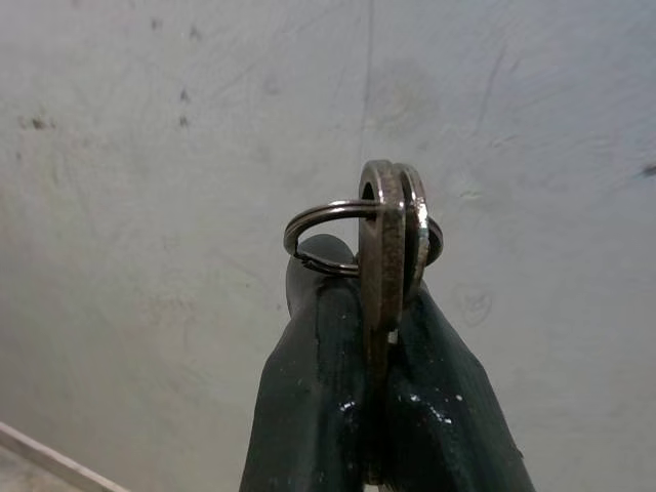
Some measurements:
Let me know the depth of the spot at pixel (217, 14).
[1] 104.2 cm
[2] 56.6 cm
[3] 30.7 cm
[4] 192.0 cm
[3]
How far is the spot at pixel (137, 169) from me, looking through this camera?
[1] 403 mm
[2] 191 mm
[1]
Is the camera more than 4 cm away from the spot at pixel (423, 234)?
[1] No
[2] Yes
[2]
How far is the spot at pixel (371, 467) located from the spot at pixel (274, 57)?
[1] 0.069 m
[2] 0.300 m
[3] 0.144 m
[2]
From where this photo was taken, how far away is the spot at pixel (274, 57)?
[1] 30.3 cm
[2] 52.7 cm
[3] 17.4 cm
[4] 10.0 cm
[1]
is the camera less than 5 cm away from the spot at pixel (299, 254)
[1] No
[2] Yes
[1]
